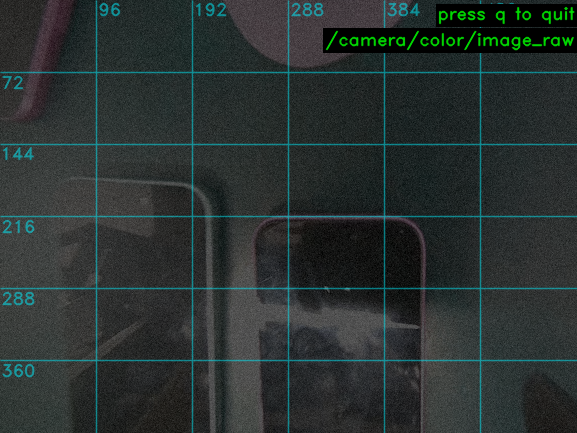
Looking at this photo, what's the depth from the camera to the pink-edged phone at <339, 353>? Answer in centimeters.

15.0

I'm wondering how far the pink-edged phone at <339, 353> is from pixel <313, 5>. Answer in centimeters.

13.7

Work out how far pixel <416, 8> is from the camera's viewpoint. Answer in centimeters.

12.5

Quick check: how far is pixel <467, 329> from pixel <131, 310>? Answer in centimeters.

14.8

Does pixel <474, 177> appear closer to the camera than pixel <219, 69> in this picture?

Yes

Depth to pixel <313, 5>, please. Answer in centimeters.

13.5

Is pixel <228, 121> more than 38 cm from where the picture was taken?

No

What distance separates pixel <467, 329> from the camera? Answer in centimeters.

13.9

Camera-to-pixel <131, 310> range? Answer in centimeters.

17.1

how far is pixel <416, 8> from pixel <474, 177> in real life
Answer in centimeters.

6.8

